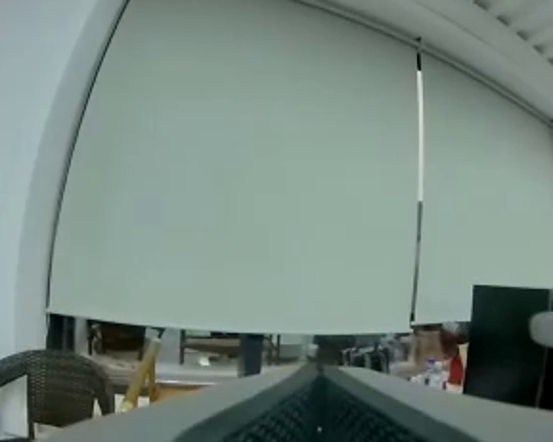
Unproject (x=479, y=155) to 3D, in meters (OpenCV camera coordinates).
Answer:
(1.407, -0.468, 1.703)

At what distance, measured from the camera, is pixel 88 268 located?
111.2 centimetres

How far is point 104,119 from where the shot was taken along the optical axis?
1181 millimetres

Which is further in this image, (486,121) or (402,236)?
(486,121)

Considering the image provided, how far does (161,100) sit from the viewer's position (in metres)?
1.25

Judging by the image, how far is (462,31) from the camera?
59.85 inches

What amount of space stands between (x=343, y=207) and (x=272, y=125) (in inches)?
20.89

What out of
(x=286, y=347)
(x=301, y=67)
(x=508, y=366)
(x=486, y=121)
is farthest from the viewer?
(x=486, y=121)

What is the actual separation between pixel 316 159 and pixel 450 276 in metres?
1.07

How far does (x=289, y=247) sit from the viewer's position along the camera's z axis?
131.5 cm

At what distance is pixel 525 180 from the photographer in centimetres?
184.3

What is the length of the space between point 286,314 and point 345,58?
1.43 m

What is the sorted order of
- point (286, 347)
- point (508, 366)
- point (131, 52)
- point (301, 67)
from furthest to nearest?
point (286, 347) > point (301, 67) > point (131, 52) > point (508, 366)

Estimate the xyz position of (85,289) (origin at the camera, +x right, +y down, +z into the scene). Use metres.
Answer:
(-0.802, 0.281, 1.100)

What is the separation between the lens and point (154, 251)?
1182 mm

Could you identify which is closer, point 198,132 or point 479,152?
point 198,132

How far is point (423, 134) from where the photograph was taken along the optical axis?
1.58m

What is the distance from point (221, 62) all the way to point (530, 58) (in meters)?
2.45

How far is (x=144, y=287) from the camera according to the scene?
3.795 ft

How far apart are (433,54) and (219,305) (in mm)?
2084

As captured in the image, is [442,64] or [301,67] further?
[442,64]

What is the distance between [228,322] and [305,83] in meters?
1.23

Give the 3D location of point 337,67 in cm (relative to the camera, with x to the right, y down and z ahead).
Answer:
(32.6, -86.1, 148.0)
